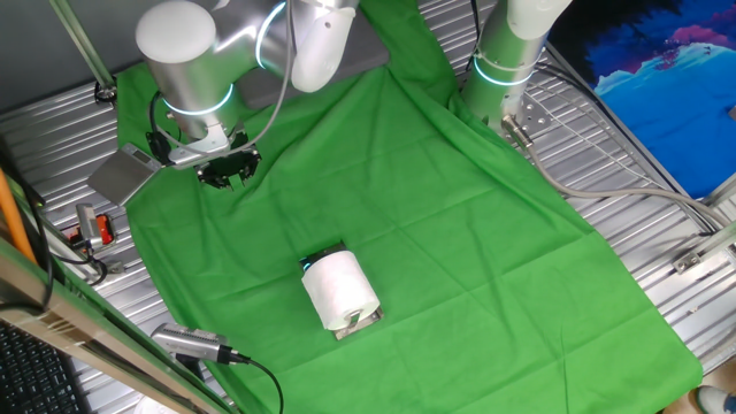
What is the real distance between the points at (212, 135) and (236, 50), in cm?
15.9
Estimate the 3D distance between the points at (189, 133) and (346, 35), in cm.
28.2
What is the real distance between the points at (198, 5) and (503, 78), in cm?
65.0
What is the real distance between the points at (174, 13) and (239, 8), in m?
0.095
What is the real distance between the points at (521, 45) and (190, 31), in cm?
62.6
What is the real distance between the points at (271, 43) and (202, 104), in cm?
12.9
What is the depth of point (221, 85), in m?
0.724
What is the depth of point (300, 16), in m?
0.677
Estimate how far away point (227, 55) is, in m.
0.686
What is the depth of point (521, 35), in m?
0.966
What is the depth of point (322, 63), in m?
0.700
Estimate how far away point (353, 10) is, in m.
0.698
